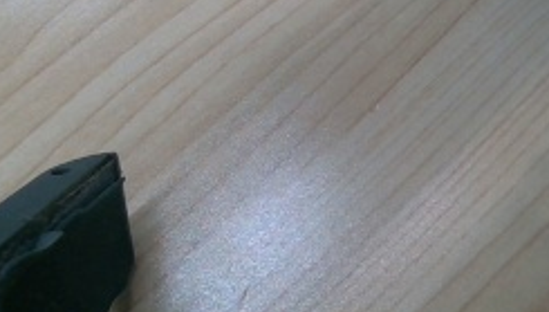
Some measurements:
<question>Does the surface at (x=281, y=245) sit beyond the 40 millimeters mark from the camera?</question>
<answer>Yes.</answer>
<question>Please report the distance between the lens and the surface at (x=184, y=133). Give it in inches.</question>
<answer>4.4 inches.</answer>
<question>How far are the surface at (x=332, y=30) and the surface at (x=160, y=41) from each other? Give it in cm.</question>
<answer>4.3 centimeters.</answer>
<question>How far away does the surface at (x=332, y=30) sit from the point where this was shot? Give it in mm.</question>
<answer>122 millimeters.</answer>
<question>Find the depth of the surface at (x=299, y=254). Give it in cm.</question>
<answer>9.8 centimeters.</answer>
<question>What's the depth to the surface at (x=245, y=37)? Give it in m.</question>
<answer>0.123 meters.</answer>
